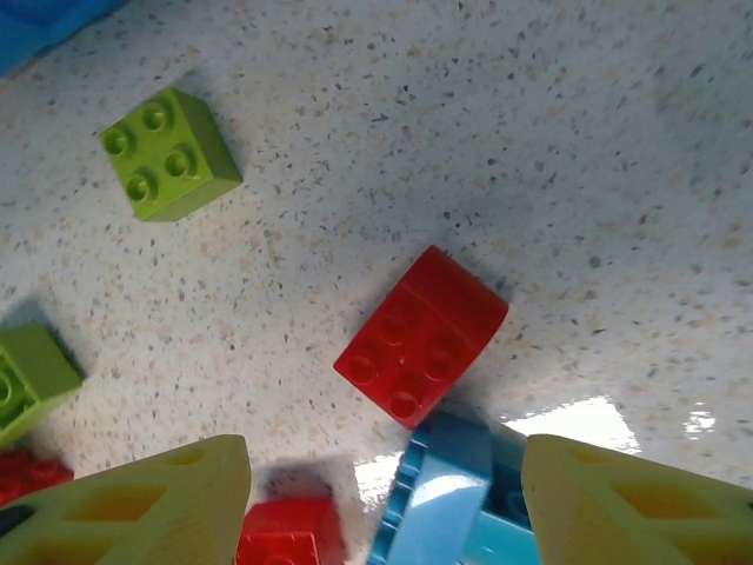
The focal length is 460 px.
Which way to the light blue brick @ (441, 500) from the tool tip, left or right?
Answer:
right
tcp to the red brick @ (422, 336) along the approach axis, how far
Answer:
4.8 centimeters
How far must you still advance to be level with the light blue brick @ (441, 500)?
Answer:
1.9 centimeters
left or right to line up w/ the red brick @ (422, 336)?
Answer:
right
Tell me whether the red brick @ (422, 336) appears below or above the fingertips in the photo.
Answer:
above
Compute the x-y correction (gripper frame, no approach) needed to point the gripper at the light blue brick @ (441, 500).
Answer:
right: 1.6 centimeters, down: 3.7 centimeters
